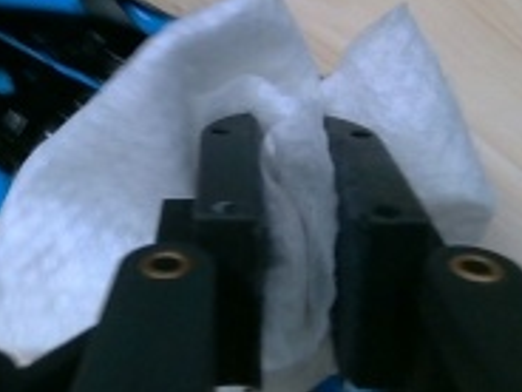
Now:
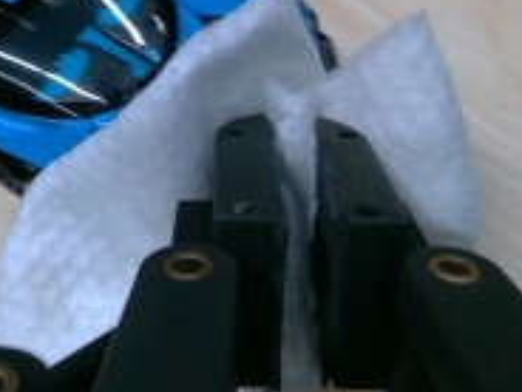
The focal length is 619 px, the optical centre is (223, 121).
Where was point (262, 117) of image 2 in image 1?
moved
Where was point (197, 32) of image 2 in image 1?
moved
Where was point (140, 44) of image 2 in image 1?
moved
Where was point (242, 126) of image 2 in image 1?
moved
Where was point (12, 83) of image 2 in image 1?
moved
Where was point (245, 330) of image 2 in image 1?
on the gripper
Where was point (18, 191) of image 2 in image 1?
hidden
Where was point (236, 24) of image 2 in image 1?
moved
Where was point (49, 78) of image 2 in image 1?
moved
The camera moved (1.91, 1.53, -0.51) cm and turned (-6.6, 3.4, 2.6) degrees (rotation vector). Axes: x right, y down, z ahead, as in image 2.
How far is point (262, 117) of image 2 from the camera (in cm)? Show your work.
Match in image 1: it moved, so can't triangulate
Estimated depth: about 9.8 cm
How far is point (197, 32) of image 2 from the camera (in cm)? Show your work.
Match in image 1: it moved, so can't triangulate
Estimated depth: about 10.9 cm
